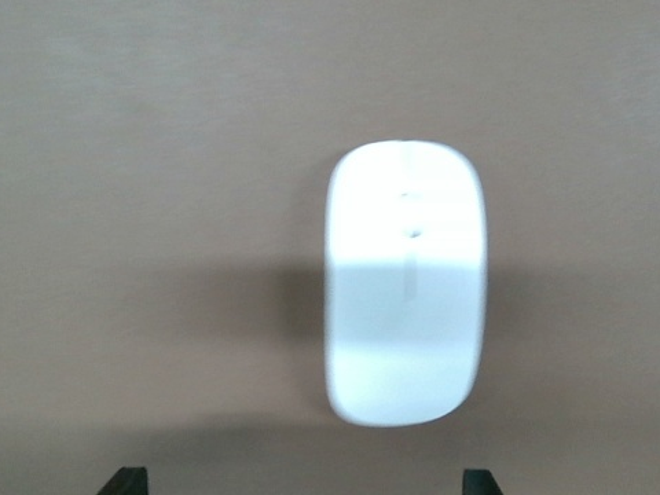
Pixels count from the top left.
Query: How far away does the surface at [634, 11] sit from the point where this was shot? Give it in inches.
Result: 8.1
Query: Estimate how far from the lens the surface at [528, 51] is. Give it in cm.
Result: 20.6
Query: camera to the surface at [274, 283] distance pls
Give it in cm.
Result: 21.0
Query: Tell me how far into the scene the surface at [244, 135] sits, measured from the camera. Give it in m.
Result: 0.201
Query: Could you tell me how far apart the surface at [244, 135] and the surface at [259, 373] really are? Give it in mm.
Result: 93
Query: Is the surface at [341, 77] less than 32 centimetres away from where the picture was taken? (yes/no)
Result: yes
